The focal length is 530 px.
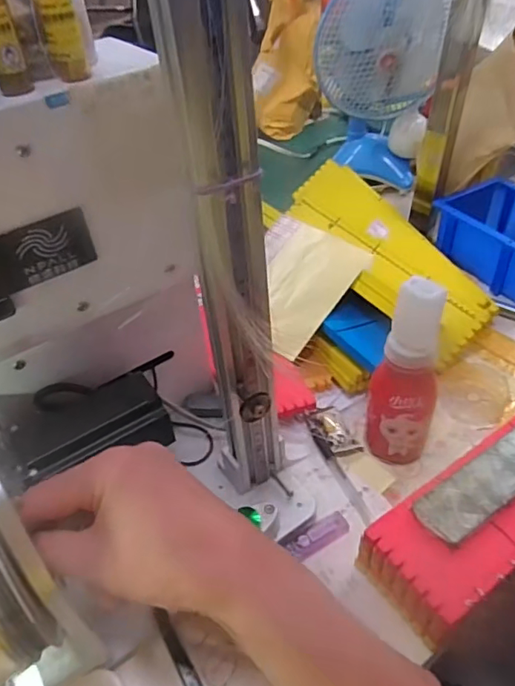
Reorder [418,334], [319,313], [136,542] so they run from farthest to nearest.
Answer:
[319,313]
[418,334]
[136,542]

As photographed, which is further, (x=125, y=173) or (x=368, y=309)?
(x=368, y=309)

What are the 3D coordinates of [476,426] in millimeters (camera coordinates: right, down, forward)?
(218, 84, 530)

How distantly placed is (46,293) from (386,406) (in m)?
0.291

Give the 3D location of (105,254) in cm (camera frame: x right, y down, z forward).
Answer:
(-10.2, -6.0, 35.3)

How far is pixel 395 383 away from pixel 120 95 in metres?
0.307

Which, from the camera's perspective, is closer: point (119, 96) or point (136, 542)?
point (136, 542)

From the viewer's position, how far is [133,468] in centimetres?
28.0

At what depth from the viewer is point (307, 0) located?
3.502 feet

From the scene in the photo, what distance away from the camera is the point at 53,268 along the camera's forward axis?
337 millimetres

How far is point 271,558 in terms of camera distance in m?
0.269

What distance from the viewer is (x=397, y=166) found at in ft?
2.964

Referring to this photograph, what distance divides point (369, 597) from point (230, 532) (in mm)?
212

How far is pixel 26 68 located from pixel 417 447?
42.2 cm

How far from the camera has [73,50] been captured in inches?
11.52

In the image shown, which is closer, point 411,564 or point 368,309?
point 411,564

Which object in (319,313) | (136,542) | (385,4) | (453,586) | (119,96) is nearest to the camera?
(136,542)

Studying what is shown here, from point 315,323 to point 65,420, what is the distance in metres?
0.278

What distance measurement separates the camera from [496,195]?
2.462 feet

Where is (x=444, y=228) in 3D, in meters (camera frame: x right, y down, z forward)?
(0.251, -0.153, 0.710)

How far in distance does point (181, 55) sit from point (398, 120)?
27.90 inches

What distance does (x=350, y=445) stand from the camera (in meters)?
0.515

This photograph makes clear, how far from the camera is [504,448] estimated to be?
1.398 ft
